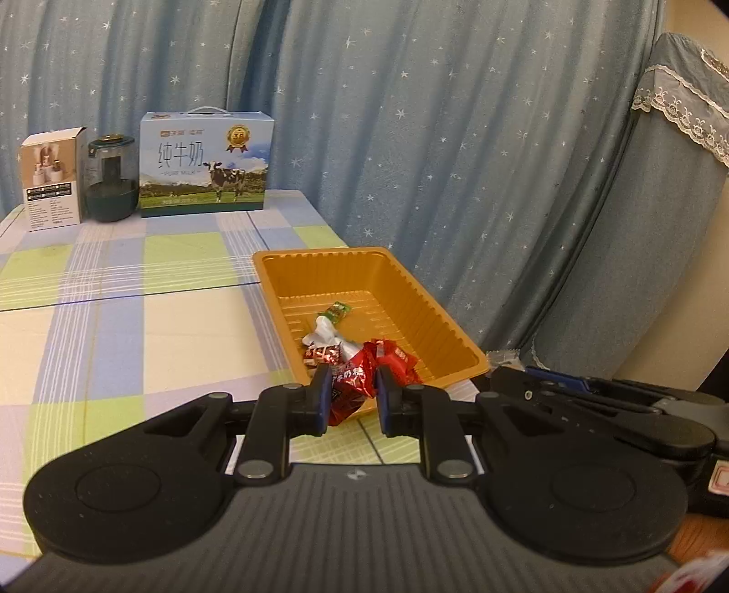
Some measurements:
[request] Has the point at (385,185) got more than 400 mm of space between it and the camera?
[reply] yes
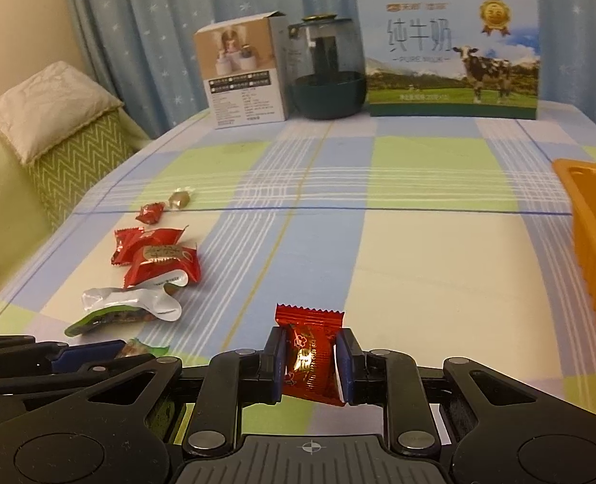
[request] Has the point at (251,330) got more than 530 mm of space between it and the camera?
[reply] no
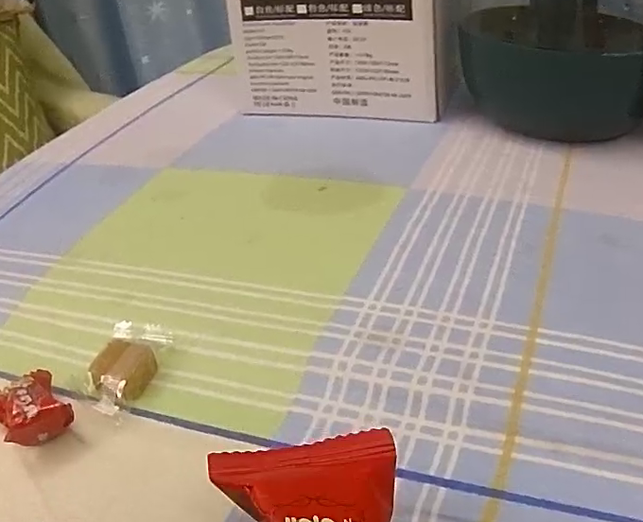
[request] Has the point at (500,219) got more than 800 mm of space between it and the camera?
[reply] no
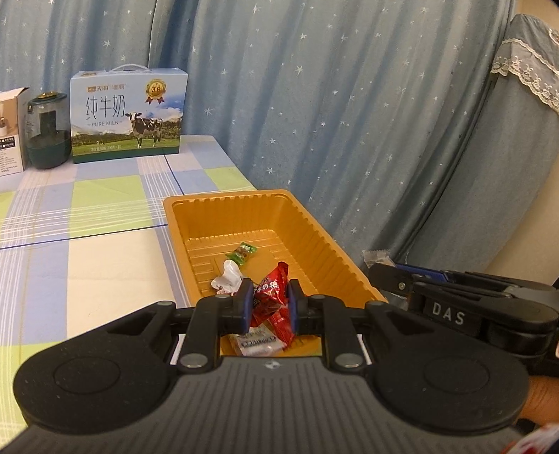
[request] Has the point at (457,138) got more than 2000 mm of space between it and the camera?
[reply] no
